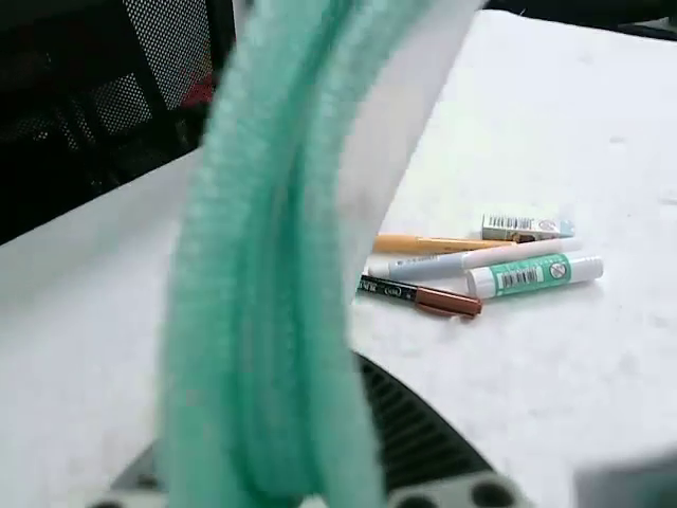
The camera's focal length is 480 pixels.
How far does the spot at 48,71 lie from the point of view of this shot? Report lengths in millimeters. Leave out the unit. 405
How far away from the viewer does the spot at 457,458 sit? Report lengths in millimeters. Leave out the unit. 125
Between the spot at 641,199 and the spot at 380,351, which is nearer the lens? spot at 380,351
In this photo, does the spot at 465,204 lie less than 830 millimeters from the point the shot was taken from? Yes.
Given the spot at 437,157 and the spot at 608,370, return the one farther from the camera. spot at 437,157
